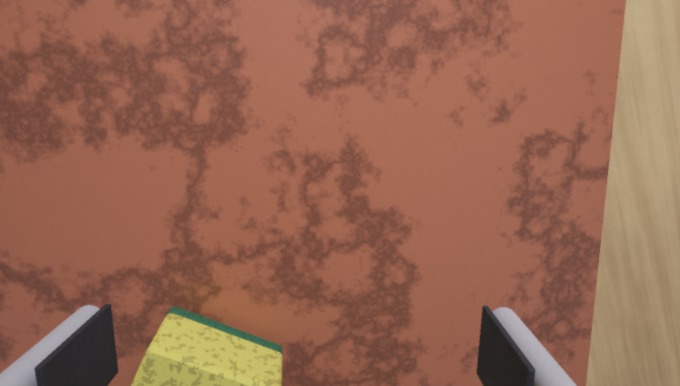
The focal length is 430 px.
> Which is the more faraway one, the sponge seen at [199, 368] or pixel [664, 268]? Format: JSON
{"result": "pixel [664, 268]"}
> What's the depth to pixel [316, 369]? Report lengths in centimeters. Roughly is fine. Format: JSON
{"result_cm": 24}
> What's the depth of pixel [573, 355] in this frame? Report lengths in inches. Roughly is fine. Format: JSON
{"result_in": 10}
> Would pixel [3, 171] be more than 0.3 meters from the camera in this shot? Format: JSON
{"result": false}
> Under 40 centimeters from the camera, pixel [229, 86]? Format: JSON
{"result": true}
